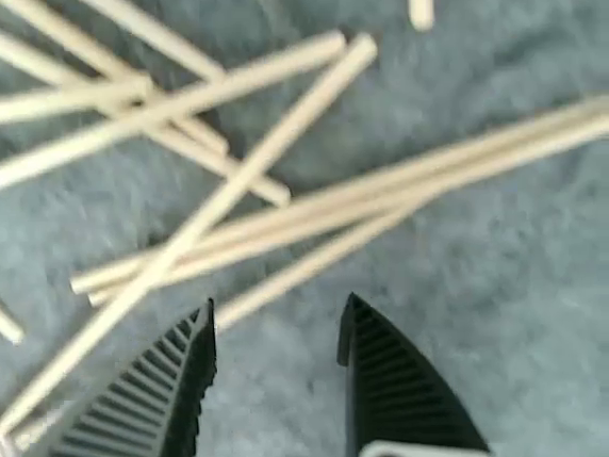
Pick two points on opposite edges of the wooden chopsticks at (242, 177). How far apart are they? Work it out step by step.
Actual size ≈ 20.4 cm
Opposite edges: (4, 431), (373, 39)
Size in the image = √((373 − 4)² + (431 − 39)²) = 538 px
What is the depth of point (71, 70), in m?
0.15
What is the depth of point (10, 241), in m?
0.17
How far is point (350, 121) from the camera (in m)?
0.16
